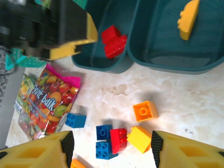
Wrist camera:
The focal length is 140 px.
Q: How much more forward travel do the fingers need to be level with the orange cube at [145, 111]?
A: roughly 13.7 cm
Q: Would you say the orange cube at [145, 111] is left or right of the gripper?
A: right
